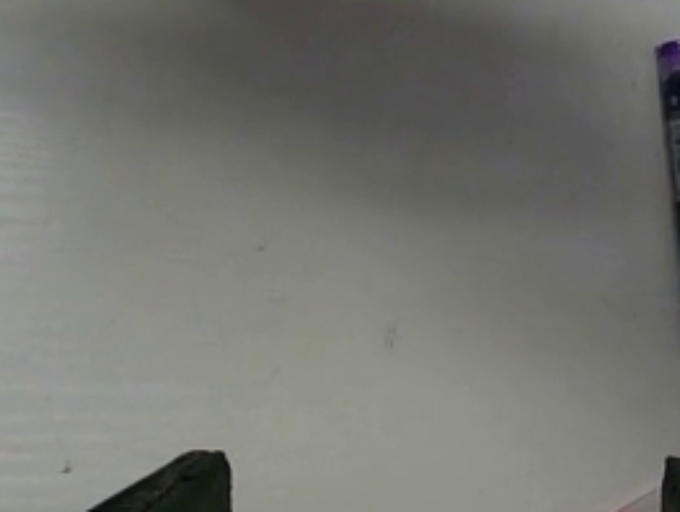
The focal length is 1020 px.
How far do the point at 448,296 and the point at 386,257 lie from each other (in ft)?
0.084

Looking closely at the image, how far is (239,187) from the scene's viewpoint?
11.02 inches

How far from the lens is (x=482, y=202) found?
1.061ft

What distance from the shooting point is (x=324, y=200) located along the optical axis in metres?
0.293

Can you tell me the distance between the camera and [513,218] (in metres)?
0.330

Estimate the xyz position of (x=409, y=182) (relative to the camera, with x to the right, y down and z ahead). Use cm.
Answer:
(2.2, -2.2, 30.9)

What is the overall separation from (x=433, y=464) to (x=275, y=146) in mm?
106

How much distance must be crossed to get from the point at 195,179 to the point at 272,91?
0.034 meters

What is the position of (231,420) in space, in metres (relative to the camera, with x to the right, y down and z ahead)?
(-0.028, 0.044, 0.274)

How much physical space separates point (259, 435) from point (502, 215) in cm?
10.9

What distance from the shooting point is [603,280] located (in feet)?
1.152

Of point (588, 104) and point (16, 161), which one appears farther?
point (588, 104)

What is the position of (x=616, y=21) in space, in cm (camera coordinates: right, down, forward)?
(9.9, -8.3, 36.0)

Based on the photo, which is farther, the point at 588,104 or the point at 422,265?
the point at 588,104

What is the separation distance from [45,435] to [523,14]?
0.653 feet

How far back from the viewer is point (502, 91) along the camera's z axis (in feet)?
1.085

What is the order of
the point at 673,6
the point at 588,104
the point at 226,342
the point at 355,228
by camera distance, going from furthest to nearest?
the point at 673,6, the point at 588,104, the point at 355,228, the point at 226,342

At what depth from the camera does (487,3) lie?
1.080 ft

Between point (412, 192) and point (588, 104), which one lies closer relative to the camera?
point (412, 192)

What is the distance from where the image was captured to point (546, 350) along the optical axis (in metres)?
0.335

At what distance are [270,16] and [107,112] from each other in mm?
55

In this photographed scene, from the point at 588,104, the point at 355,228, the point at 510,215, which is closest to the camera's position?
the point at 355,228

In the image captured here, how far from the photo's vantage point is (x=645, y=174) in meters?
0.365
